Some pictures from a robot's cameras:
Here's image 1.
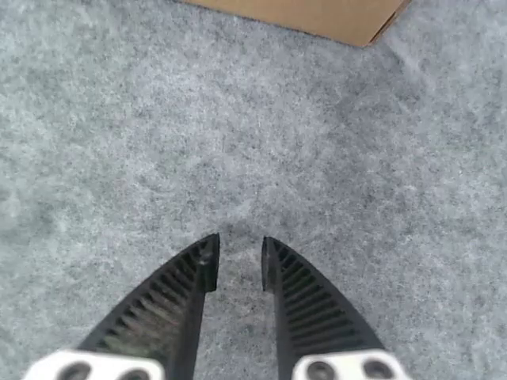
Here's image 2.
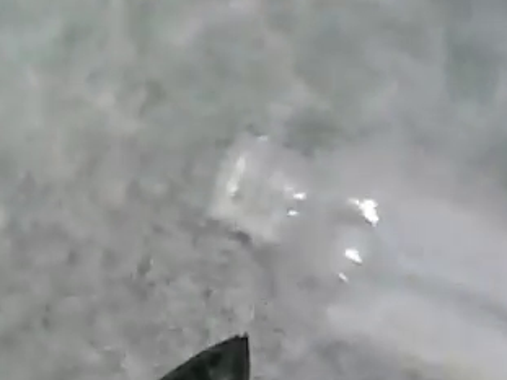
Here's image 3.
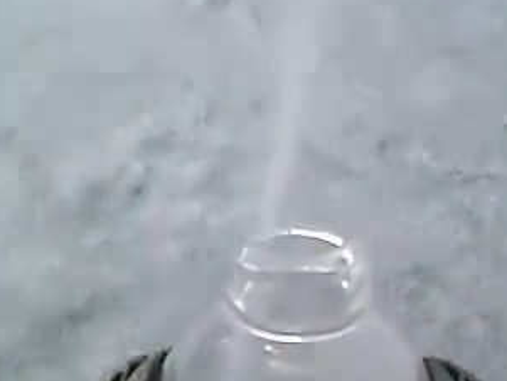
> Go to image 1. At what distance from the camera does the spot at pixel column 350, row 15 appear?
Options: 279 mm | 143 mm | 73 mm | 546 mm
143 mm
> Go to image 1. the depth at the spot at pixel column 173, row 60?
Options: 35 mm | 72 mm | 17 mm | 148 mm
148 mm
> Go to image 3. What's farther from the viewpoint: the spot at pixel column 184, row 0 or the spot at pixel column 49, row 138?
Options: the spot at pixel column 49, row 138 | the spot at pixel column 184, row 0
the spot at pixel column 184, row 0
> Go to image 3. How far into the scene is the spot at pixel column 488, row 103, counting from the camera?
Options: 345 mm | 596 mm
345 mm
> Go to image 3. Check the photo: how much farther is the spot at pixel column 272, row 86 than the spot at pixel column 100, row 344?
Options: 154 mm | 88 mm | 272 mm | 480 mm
88 mm
